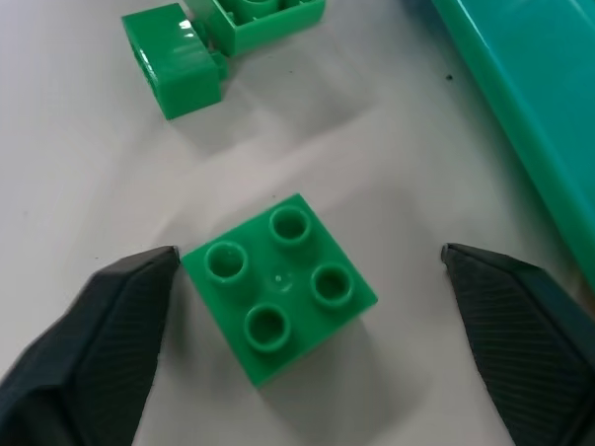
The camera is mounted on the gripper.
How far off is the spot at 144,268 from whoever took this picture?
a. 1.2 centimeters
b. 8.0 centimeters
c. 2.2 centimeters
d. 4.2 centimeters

b

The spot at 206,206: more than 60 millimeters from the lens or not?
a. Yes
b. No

a

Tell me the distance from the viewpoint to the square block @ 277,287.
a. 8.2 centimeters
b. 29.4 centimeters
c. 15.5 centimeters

a

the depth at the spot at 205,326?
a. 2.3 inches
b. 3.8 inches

b

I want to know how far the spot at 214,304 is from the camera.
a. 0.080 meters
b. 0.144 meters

a

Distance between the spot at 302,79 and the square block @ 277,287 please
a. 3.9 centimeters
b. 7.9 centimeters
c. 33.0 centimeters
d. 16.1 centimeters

b

